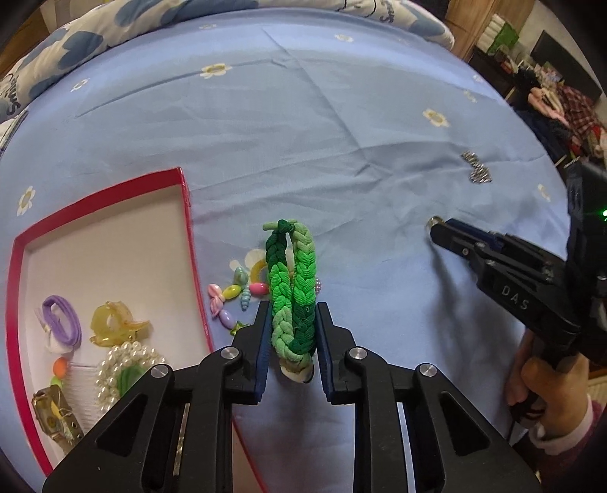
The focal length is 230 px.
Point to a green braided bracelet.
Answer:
(292, 288)

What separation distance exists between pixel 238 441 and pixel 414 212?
0.222 meters

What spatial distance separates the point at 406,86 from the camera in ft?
0.965

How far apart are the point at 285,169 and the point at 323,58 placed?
10.73 inches

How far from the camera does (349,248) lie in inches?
6.54

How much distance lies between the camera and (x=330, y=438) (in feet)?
0.362

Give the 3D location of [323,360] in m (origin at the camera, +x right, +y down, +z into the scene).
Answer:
(0.012, 0.043, 0.085)

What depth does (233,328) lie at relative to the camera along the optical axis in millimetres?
132

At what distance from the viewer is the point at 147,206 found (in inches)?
6.28

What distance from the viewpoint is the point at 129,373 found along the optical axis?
92 mm

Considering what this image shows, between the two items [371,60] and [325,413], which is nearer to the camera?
[325,413]

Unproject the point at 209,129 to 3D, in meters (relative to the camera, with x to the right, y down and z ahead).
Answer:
(-0.082, -0.118, 0.198)

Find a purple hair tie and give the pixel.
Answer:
(61, 322)

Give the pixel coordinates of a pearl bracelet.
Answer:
[129, 364]

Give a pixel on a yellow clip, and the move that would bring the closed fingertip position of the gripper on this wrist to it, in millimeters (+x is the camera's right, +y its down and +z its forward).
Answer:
(114, 326), offset (-98, 7, -34)

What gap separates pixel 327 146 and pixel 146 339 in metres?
0.217

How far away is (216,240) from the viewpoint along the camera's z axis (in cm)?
15.8

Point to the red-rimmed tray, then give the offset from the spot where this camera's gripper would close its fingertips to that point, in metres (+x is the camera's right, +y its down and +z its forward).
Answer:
(190, 243), offset (-0.061, -0.039, 0.001)

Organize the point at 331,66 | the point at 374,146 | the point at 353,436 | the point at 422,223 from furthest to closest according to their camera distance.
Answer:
the point at 331,66 > the point at 374,146 > the point at 422,223 > the point at 353,436

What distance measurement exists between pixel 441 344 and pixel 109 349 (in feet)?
0.719

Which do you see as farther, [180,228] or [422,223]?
[422,223]

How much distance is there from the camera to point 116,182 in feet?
0.548
